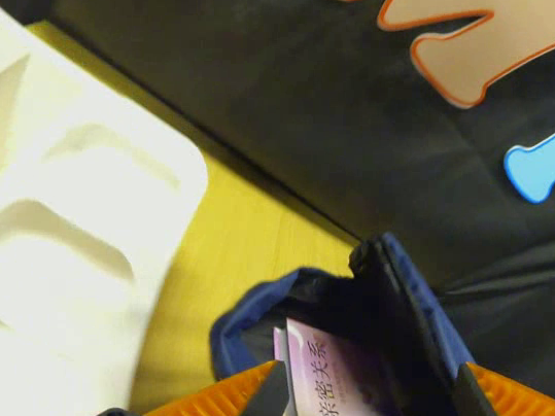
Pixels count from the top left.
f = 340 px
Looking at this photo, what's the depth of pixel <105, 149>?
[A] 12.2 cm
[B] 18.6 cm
B
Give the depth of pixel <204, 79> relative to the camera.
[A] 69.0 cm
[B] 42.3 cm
B
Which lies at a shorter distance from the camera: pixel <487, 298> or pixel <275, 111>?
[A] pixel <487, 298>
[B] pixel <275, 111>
B
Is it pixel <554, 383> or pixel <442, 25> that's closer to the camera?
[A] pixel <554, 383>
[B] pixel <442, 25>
B
